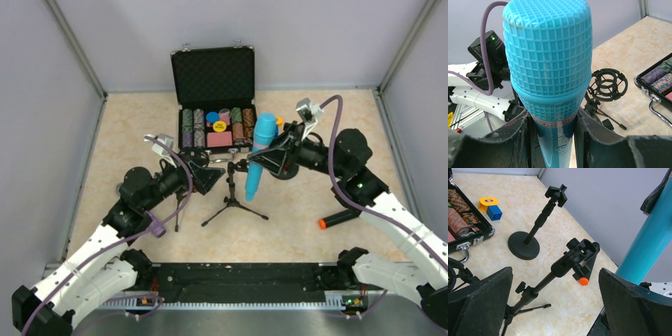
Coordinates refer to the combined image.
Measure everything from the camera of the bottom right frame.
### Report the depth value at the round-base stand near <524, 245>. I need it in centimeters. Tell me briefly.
Relative to the camera, the round-base stand near <524, 245> sits at a depth of 48.5 cm.

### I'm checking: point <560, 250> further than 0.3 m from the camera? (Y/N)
Y

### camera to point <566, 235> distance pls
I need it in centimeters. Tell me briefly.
From the lens, point <566, 235> is about 68.0 cm away.

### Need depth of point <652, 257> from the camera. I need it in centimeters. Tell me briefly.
The distance from the camera to point <652, 257> is 17.5 cm.

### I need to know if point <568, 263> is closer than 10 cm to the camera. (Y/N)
N

